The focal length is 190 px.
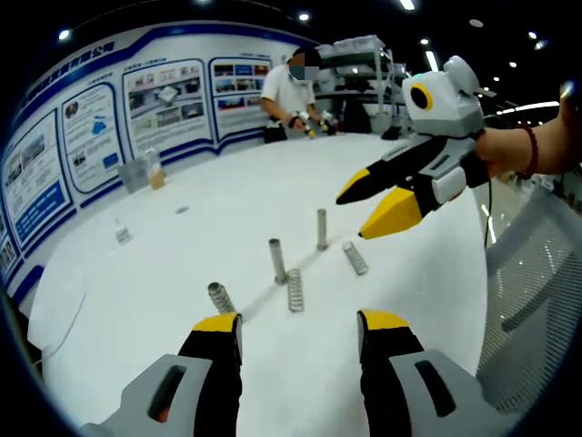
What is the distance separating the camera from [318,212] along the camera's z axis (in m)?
0.237

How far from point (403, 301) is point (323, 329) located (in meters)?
0.092

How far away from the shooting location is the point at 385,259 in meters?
0.234

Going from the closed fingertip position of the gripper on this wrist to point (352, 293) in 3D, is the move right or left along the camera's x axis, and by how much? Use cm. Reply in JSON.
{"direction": "right", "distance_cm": 5.9}

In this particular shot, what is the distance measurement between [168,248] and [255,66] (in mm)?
2698

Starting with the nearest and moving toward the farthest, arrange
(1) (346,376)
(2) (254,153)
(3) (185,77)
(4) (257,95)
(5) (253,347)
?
(1) (346,376), (5) (253,347), (2) (254,153), (3) (185,77), (4) (257,95)

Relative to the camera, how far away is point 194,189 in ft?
1.827

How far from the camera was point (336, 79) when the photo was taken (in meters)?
2.093

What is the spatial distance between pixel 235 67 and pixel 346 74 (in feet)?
7.392

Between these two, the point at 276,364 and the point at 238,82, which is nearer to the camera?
the point at 276,364

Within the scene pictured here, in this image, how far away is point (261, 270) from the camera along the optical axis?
0.784 feet

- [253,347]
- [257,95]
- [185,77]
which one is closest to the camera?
[253,347]

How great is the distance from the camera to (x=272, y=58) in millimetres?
2008

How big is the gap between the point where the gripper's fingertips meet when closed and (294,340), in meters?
0.063

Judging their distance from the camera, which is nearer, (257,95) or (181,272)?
(181,272)

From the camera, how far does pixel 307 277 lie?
22.4 centimetres

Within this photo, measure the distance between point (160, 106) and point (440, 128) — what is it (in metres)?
2.260

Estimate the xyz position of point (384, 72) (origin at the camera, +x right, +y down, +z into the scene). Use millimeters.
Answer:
(1504, -2558, 2263)

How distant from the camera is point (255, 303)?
0.195 m

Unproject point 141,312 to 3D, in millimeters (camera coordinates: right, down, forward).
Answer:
(-203, 118, 172)

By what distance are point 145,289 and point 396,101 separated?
3689mm

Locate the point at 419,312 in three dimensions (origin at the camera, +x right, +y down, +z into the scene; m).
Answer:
(0.130, 0.094, 0.156)

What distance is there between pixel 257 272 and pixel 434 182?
215mm

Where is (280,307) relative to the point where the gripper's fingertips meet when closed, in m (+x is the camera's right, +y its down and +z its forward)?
(-0.019, 0.030, 0.074)

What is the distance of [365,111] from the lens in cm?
201.6

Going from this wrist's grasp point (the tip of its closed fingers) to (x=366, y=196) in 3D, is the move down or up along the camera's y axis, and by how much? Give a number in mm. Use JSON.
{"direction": "up", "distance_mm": 87}

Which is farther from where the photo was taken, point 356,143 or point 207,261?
point 356,143
